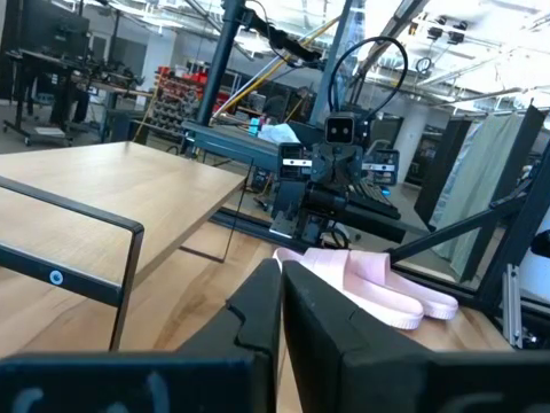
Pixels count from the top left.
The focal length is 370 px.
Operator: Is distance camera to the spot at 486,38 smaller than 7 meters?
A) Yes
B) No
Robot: A)
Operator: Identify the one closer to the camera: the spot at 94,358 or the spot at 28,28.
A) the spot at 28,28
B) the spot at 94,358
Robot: B)
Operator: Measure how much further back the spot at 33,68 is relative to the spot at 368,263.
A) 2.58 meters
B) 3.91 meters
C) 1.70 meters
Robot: A)
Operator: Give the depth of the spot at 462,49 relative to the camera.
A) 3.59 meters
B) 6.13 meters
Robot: A)
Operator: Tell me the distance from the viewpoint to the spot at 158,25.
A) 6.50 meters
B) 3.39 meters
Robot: B)
